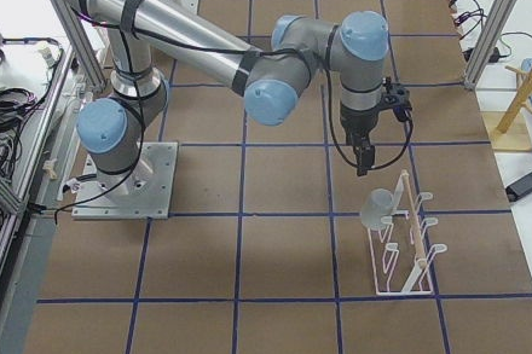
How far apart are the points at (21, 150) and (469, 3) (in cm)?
207.8
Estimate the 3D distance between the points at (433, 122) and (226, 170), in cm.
63.4
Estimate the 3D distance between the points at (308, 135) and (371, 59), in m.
0.60
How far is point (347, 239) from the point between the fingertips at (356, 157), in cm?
24.7
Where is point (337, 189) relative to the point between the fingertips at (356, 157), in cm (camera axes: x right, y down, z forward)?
-1.0, 4.3, 24.4
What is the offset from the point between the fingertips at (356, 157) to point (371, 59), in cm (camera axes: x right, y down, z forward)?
-1.7, -11.2, -25.8
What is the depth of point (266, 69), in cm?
68.6
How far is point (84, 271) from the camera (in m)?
1.10
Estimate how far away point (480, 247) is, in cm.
112.3
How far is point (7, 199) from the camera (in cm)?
192.5
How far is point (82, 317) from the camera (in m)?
1.04
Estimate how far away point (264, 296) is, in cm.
106.5
